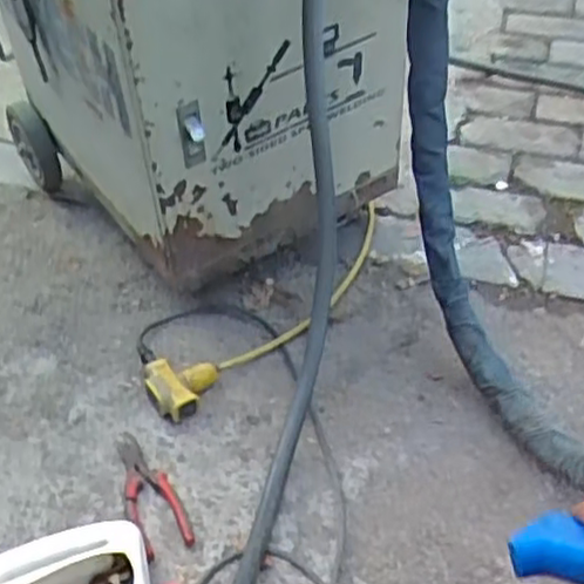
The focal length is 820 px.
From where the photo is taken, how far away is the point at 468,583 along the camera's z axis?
0.870 metres

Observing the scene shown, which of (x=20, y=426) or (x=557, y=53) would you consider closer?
(x=20, y=426)

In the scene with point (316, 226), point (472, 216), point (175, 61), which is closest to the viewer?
point (175, 61)

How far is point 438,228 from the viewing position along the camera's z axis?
986 millimetres

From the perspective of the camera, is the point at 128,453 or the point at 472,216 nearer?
the point at 128,453

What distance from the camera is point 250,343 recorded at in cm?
111.0

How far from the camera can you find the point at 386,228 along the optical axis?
1.290 metres

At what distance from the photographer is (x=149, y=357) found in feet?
3.613

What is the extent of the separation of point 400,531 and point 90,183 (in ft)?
2.271

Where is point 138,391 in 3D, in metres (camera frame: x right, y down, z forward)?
(-0.201, 0.130, 1.067)

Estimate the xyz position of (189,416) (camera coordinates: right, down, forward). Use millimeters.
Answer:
(-129, 157, 1023)

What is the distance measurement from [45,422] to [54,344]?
0.136m

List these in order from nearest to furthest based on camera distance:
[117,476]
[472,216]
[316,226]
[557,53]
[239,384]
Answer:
1. [117,476]
2. [239,384]
3. [316,226]
4. [472,216]
5. [557,53]

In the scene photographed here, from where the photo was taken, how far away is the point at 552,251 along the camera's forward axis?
48.07 inches

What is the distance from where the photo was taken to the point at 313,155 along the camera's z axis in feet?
3.538

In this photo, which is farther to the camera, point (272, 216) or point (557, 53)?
point (557, 53)

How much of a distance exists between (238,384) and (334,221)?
0.276 meters

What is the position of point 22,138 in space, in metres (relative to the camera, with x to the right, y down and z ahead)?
(-0.435, -0.247, 1.322)

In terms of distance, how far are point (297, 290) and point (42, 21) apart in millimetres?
500

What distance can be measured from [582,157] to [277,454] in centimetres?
77.6

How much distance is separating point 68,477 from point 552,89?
3.584 ft

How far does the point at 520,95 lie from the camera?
4.930ft

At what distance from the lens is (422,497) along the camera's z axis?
0.947m
